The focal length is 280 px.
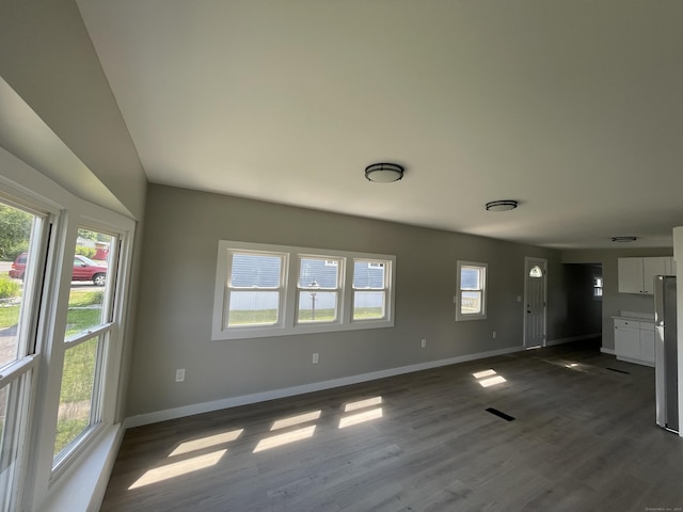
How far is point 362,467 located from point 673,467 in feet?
8.69

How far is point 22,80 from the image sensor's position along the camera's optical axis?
678 millimetres

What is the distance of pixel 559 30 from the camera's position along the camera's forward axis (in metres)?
0.96

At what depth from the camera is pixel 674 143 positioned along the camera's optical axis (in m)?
1.65

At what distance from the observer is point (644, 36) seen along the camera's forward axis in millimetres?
964

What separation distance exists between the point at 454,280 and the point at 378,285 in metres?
1.69

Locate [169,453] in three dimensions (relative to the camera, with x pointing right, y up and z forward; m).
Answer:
(-1.45, -1.67, 2.38)

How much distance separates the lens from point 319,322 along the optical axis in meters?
3.85

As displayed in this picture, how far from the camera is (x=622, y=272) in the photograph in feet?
20.3

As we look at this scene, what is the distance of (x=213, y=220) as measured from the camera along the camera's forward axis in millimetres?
3189

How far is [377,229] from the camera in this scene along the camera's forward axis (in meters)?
4.37

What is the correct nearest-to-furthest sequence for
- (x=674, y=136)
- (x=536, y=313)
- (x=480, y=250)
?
1. (x=674, y=136)
2. (x=480, y=250)
3. (x=536, y=313)

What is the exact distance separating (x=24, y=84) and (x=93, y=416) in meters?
2.43

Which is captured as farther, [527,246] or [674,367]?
[527,246]

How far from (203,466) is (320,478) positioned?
0.94m

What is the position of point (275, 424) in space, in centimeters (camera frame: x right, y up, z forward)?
(-67, -172, 289)

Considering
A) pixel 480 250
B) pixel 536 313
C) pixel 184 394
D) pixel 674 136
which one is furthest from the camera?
pixel 536 313

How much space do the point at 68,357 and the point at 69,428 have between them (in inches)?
21.0

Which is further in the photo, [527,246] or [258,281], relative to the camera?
[527,246]

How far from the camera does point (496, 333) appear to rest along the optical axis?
5840mm

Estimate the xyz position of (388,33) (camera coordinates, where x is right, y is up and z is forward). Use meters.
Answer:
(0.17, 0.80, 1.02)

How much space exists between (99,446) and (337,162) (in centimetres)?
275

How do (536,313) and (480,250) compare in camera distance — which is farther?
(536,313)
